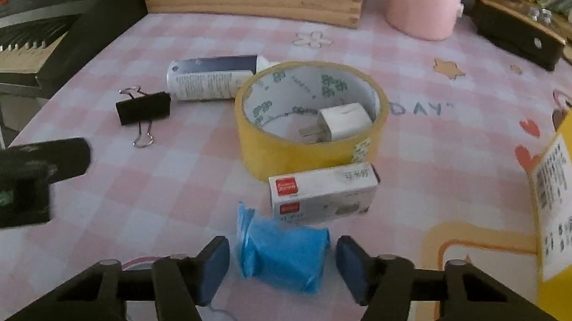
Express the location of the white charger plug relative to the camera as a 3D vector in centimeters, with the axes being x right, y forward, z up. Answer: 3.7, 19.0, 2.5
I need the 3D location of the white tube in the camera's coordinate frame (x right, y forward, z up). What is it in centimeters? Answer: -4.8, 23.1, 6.6
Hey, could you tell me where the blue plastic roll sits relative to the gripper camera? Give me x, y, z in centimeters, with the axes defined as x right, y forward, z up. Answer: 0.1, 14.3, -4.1
